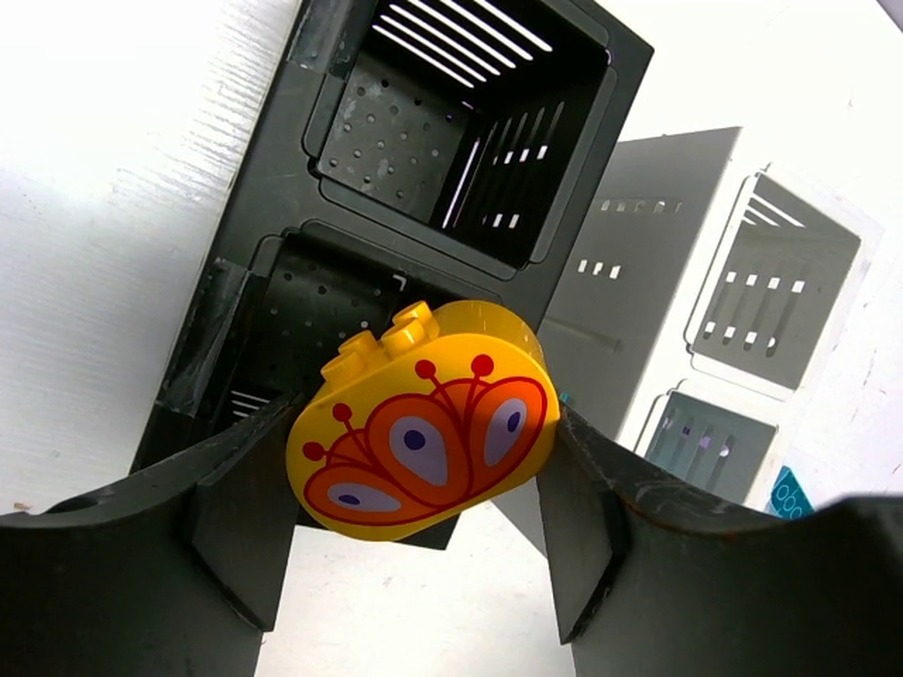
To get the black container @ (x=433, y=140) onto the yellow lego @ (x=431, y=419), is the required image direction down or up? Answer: Down.
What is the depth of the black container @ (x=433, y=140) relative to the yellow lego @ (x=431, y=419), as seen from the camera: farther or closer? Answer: Farther.
